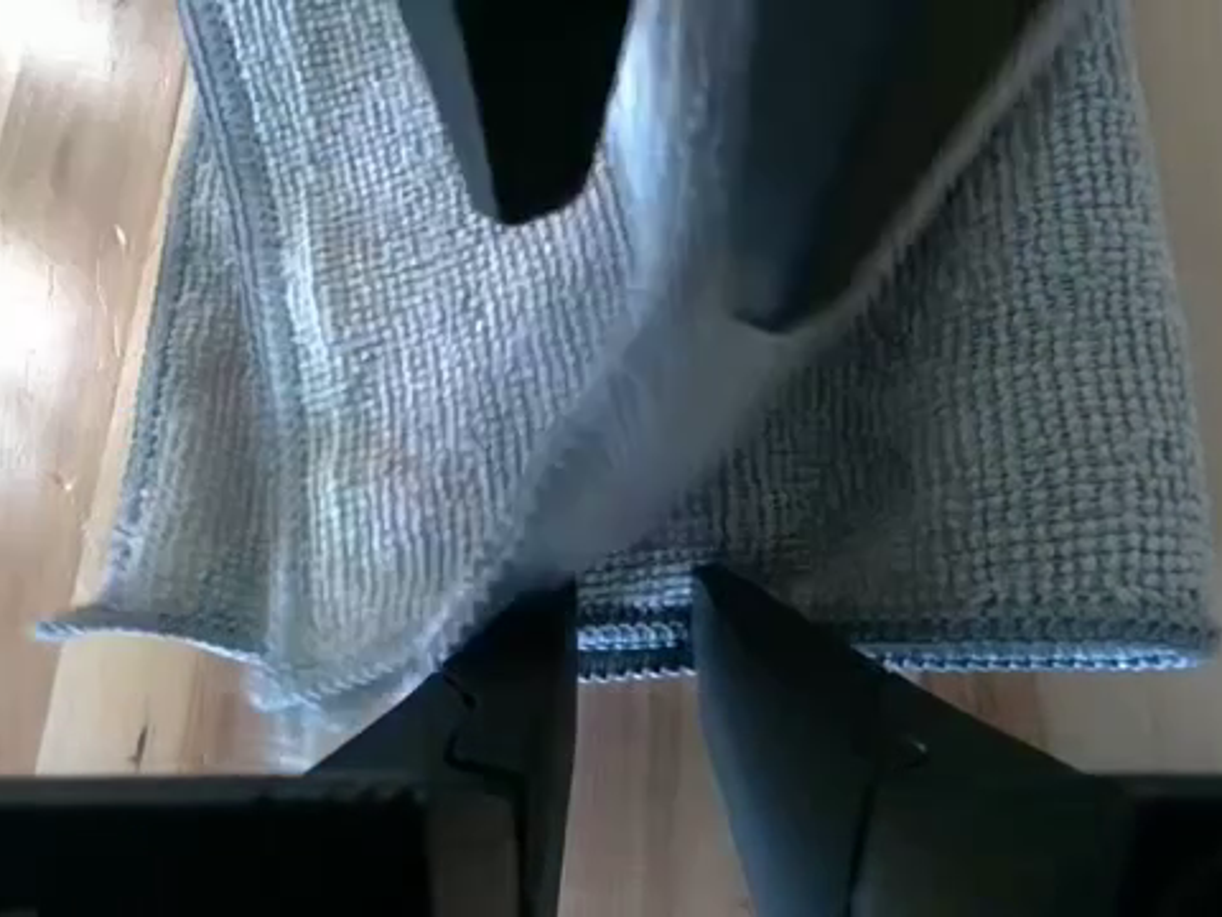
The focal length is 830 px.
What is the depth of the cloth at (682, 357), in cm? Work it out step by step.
Real size ~ 14.8 cm
Opposite edges: (146, 357), (1185, 357)
Size in pixels = 1185 - 146 = 1039 px
Distance from the camera = focal length * real size / size in pixels = 830 * 14.8 / 1039 = 11.8 cm
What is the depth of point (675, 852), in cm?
10.4
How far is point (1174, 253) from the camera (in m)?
0.108
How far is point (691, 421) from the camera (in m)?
0.107
